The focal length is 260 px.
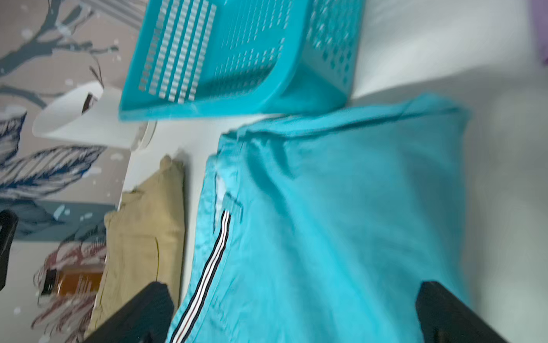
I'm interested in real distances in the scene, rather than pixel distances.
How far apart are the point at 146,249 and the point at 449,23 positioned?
1.402ft

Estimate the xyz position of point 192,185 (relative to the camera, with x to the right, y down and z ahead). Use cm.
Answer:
(-11.7, 1.7, 39.1)

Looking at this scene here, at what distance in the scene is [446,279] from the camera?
12.5 centimetres

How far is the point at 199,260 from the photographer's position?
0.29 meters

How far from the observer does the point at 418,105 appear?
143 millimetres

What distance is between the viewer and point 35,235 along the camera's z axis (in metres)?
0.60

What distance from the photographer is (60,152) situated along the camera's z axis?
0.61 m

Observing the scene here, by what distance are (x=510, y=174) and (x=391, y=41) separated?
12.3 centimetres

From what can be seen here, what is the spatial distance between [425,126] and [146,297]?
0.14 metres

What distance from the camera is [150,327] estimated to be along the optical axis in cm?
9.2

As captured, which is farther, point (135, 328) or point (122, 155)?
point (122, 155)

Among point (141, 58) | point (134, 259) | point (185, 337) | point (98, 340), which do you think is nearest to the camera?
point (98, 340)

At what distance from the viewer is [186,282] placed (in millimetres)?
349

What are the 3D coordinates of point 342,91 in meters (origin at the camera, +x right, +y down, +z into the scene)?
(0.057, -0.062, 0.205)

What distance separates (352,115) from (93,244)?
0.72 m

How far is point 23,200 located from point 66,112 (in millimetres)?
205

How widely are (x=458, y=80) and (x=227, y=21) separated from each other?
35.4 centimetres

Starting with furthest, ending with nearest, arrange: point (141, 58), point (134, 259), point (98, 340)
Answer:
point (134, 259), point (141, 58), point (98, 340)

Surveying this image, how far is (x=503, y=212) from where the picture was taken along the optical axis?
13.8 cm

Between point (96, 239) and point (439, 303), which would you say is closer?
point (439, 303)

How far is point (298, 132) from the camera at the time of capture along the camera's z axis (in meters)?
0.21

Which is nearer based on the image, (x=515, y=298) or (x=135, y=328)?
(x=135, y=328)

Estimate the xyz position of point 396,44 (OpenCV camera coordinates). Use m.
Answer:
(0.099, -0.095, 0.196)
